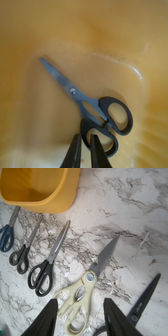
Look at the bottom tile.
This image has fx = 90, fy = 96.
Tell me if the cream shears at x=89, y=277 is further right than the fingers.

yes

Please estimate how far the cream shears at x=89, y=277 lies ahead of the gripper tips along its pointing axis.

About 2.7 inches.

